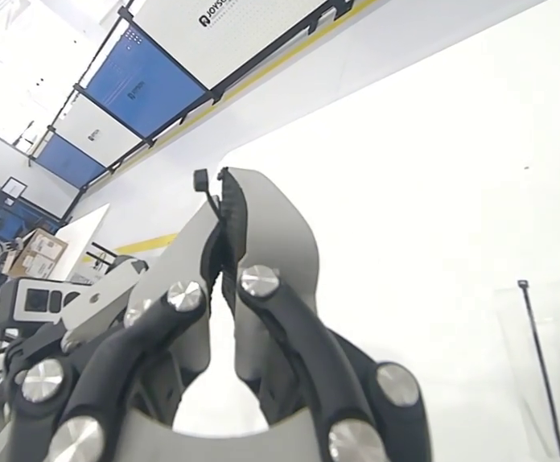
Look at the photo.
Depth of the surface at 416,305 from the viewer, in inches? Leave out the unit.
13.1
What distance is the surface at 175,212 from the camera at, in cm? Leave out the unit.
231.7
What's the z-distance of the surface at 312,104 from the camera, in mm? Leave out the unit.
1888
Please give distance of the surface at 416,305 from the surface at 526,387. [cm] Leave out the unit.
9.0
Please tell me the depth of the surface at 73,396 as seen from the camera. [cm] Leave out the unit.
6.6
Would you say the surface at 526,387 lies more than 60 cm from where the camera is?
no
